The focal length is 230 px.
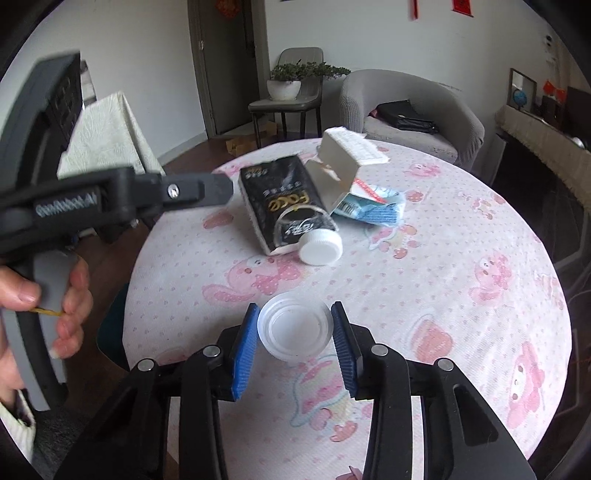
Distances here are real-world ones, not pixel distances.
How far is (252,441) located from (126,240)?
134.3cm

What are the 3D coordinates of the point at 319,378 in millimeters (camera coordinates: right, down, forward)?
(14, 73, 113)

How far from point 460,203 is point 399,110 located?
113.6cm

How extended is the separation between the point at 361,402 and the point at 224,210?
21.1 cm

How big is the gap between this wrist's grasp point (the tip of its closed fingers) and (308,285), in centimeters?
3.4

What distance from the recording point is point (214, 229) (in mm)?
208

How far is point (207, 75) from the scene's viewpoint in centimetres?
170.6

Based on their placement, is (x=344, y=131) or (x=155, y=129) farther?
(x=155, y=129)

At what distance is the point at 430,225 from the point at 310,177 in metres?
0.130

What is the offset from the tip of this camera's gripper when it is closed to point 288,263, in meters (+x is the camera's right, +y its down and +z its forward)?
(-0.006, -0.025, 0.046)

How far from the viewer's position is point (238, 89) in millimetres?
2115

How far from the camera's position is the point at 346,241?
189 mm

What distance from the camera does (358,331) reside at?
9.3cm

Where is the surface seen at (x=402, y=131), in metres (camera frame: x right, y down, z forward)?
(0.524, -0.576, 0.912)

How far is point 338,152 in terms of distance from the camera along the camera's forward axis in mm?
179

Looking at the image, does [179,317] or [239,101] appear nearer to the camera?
[179,317]

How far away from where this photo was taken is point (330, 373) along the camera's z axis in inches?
4.51

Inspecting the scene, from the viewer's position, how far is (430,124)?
91.4cm

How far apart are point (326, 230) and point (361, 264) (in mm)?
41

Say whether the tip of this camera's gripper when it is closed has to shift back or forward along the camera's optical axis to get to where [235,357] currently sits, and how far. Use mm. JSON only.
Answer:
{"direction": "back", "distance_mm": 53}

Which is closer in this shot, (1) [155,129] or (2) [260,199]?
(2) [260,199]

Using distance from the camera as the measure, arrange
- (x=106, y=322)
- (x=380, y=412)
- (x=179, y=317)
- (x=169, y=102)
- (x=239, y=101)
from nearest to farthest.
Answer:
(x=380, y=412) < (x=179, y=317) < (x=106, y=322) < (x=169, y=102) < (x=239, y=101)

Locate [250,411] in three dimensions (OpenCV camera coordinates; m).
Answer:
(-0.024, 0.090, 0.100)

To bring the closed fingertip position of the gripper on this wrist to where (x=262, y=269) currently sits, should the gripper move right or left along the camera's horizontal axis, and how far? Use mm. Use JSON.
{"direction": "left", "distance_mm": 26}

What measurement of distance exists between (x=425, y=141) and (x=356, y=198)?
3.149 feet

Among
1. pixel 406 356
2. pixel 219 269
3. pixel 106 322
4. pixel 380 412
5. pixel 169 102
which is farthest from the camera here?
pixel 169 102

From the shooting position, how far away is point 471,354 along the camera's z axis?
0.106 metres
